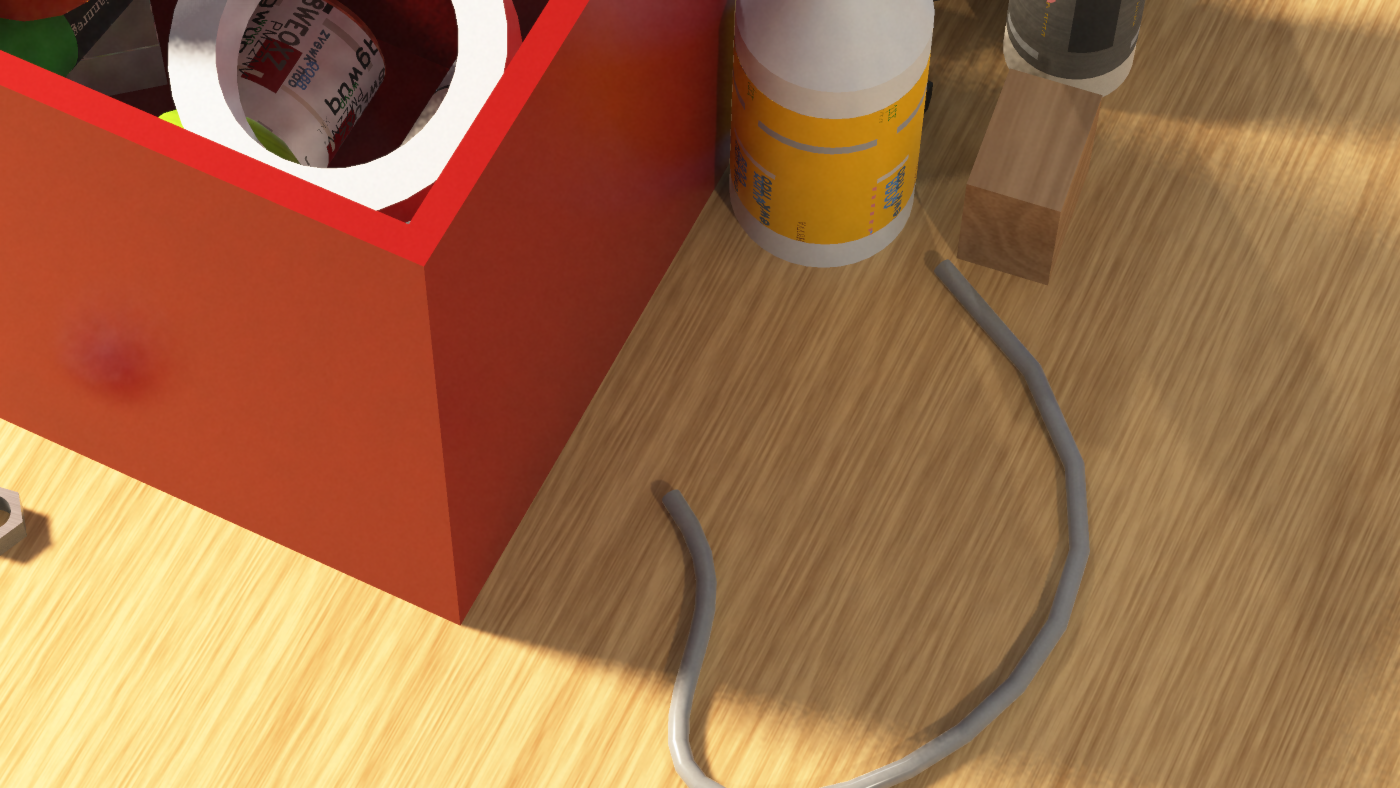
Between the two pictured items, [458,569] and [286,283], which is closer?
[286,283]

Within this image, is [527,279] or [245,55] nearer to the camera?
[527,279]

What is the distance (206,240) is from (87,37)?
0.694 ft

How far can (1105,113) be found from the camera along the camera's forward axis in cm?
128.8

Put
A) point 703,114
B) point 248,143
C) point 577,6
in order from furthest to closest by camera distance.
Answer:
point 703,114
point 248,143
point 577,6

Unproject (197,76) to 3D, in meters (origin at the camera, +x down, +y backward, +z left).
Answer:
(-0.097, -1.118, 0.153)

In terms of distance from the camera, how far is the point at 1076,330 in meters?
1.244

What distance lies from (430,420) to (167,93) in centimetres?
26.4

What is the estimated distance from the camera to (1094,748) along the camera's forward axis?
3.828 feet

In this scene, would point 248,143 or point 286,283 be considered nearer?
point 286,283

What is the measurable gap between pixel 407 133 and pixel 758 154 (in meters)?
0.138

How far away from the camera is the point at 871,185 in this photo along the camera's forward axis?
1217 millimetres

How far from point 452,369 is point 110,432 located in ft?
0.579

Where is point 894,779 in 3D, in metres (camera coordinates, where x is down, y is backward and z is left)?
(0.121, -1.155, -0.061)

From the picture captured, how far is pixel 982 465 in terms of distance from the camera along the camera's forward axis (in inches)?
47.93

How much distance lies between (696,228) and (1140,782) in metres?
0.250

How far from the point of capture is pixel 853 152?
1195 mm

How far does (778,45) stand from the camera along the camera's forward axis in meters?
1.163

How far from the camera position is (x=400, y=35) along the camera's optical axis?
1.288m

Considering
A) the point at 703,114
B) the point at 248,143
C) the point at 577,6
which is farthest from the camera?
the point at 703,114

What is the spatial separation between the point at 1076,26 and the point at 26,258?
370mm

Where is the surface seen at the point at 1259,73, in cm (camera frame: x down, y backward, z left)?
(-11.3, -129.8, -19.8)

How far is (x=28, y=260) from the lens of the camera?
1110 mm
